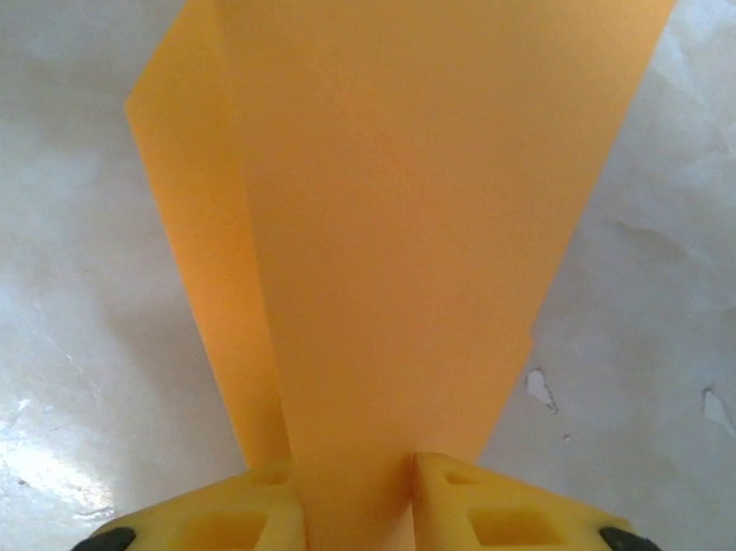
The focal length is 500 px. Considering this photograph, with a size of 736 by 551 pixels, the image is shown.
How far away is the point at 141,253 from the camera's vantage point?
0.316 feet

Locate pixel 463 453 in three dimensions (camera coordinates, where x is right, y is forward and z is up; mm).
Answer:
(21, 109, -39)

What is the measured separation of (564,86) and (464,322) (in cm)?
5.9

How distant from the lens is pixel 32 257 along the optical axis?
0.092m

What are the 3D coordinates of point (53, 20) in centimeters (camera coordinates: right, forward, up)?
(-5.9, 9.4, 4.8)

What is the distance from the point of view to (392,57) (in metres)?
0.105

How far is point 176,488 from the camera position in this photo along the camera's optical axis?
9.7cm

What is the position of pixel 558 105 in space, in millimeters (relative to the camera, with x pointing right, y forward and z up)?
(44, 115, 39)

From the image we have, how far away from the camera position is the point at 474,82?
109 mm

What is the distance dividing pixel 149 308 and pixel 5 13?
0.197 ft

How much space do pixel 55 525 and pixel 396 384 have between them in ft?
0.231

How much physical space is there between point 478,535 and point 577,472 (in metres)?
0.059

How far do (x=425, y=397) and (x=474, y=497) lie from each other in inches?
1.34

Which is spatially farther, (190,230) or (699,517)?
(699,517)

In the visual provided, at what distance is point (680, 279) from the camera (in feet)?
0.412

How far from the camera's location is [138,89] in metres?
0.096

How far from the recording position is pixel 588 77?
0.117 m

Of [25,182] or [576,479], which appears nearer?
[25,182]

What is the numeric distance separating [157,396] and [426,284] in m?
0.059

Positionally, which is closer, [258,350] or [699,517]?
[258,350]

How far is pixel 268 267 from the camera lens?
0.098 metres
